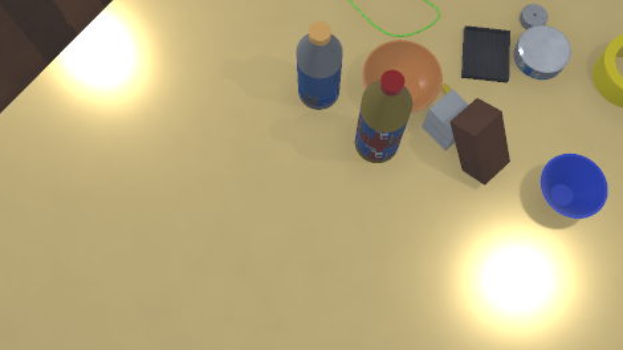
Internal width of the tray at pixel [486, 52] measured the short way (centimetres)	7.0
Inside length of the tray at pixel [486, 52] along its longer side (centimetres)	8.5
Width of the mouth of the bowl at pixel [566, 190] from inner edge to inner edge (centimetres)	9.0
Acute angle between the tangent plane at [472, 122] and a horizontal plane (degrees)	29
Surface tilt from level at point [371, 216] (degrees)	0
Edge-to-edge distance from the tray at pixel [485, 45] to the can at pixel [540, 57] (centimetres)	0.8
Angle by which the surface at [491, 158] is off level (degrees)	61
